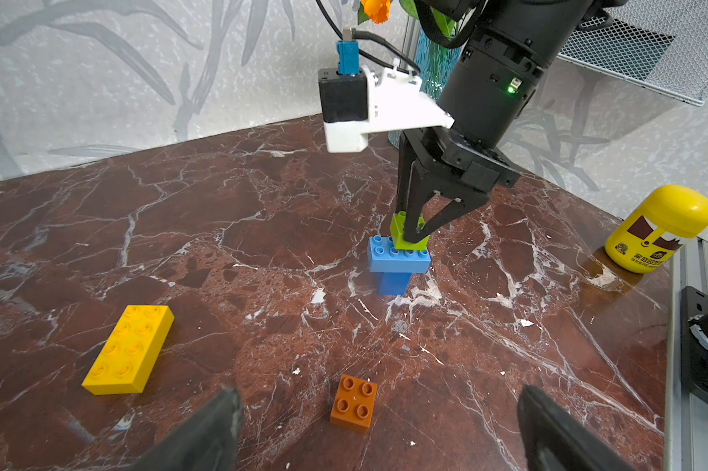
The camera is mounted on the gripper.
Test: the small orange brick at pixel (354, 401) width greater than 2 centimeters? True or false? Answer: true
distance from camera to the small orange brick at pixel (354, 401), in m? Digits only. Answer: 0.22
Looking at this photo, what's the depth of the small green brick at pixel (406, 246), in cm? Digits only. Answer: 28
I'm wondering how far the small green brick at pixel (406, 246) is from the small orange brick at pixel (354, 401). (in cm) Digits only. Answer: 14
